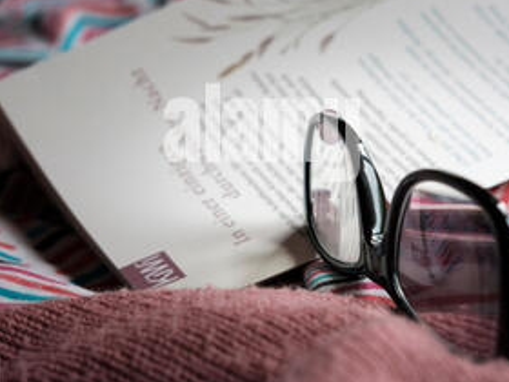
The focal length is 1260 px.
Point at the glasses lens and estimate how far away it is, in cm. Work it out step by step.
Position in the image: (451, 266)
Opposite edges: (428, 182), (475, 355)
Span in the image = sqrt((475 - 428)^2 + (355 - 182)^2) = 179 px
Real span: about 5.1 cm
Depth = focal length * real span / span in the image = 1260 * 5.1 / 179 = 35.9 cm
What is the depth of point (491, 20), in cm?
47.8
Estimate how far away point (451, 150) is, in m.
0.44
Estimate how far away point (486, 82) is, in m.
0.46
